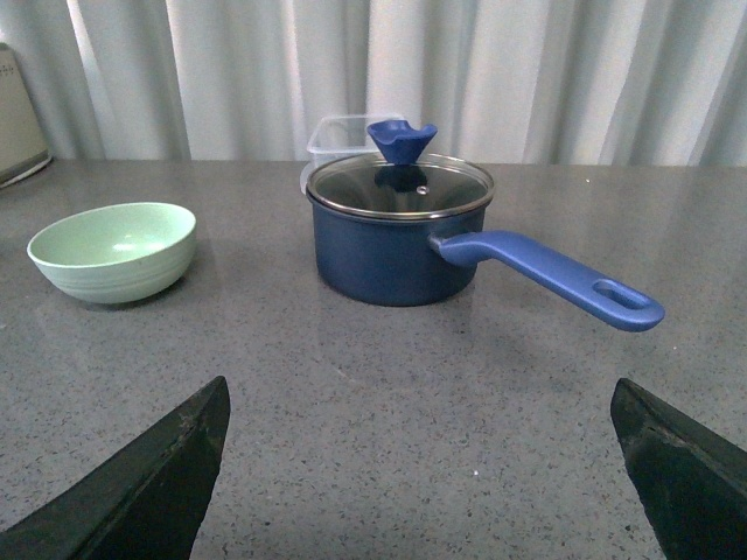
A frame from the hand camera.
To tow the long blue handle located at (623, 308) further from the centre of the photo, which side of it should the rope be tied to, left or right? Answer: right
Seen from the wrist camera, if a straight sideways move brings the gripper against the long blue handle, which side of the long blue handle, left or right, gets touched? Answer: left
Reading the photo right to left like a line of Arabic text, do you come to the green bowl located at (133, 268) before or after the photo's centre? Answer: after
